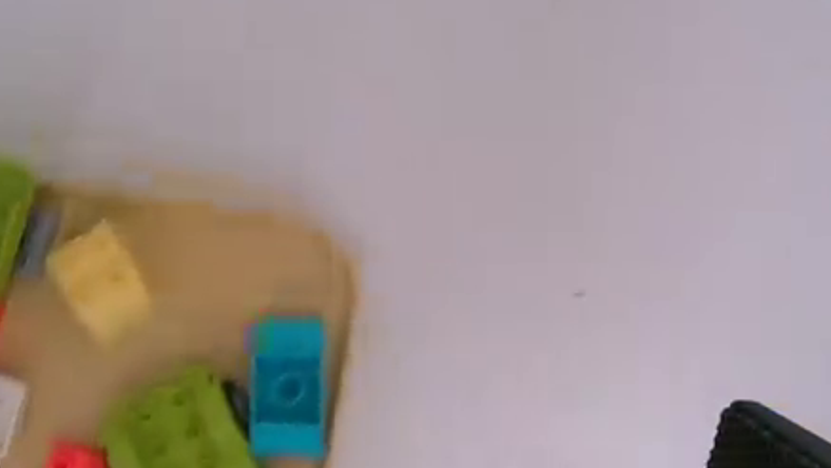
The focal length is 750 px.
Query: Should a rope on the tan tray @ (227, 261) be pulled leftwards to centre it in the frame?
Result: No
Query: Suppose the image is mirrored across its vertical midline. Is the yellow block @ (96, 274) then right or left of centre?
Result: Right
